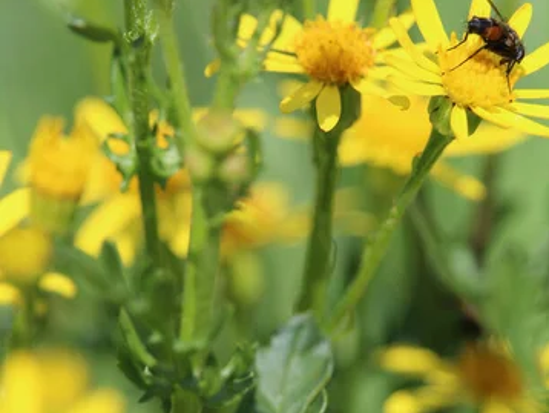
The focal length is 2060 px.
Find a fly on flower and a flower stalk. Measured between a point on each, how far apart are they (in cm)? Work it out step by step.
Fly on flower: pixel (494, 39), depth ≈ 18.3 cm
Flower stalk: pixel (387, 231), depth ≈ 17.5 cm
Difference across the image ≈ 1.9 cm
Depth difference = 18.3 - 17.5 = 0.8 cm
Distance = √(difference across the image² + depth difference²) = √(1.9² + 0.8²) = 2.1 cm
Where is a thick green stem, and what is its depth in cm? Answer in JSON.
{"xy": [141, 99], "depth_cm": 16.6}
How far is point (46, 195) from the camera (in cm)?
18.0
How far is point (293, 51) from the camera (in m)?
0.18
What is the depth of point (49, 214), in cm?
18.0
